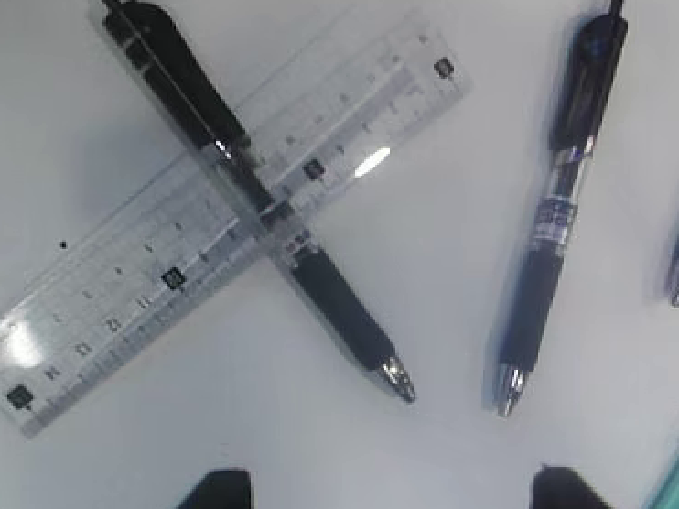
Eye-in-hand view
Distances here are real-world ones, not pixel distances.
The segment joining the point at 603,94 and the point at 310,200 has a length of 4 in.
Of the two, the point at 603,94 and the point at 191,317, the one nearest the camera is the point at 191,317.
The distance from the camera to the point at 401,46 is 10 in.
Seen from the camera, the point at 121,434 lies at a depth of 10 in.
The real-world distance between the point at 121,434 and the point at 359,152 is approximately 4 in.
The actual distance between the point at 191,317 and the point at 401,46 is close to 4 in.
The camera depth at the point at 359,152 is 10 in.
